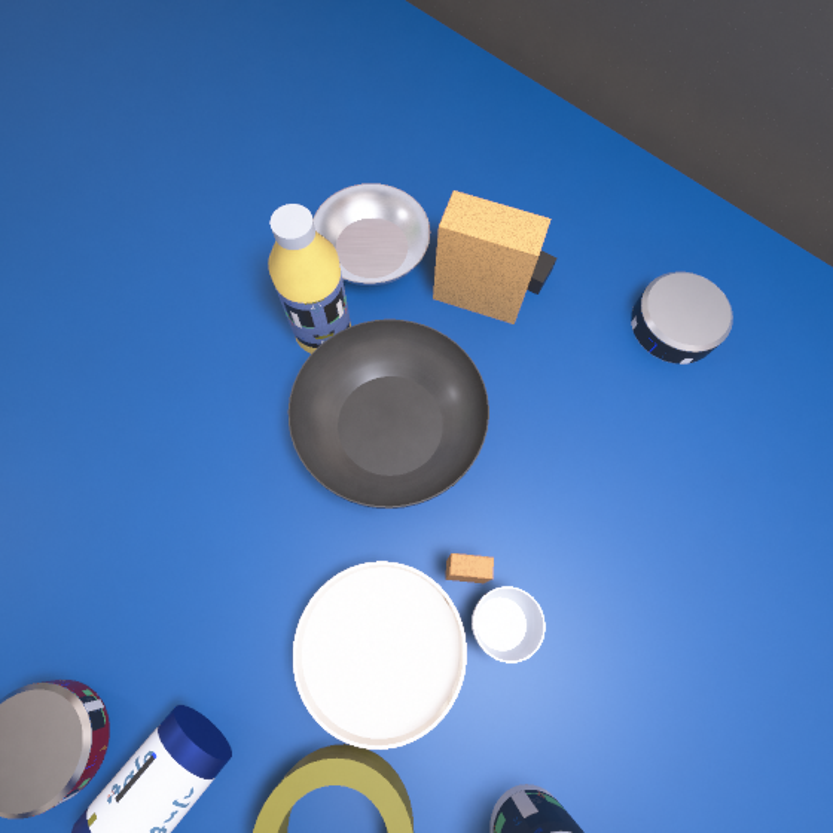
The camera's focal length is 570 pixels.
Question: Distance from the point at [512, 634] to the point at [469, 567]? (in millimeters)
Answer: ~80 mm

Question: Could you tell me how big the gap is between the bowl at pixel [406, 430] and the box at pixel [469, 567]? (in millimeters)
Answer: ~46 mm

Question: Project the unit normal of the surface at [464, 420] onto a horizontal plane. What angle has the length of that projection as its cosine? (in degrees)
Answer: ~52 deg

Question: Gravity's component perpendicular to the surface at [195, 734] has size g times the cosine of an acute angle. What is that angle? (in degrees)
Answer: ~89 deg

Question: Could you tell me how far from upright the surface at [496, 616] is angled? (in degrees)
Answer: ~90 deg

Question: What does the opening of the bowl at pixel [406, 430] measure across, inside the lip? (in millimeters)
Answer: ~167 mm

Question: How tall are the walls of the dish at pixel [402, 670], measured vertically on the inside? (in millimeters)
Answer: ~26 mm

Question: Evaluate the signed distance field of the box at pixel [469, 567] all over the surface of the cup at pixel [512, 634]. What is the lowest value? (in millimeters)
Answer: ~7 mm

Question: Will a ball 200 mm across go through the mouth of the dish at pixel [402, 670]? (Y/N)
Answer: N

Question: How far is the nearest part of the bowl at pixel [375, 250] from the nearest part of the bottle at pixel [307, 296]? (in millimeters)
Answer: ~15 mm

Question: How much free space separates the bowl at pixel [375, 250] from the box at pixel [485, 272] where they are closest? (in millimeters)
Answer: ~18 mm

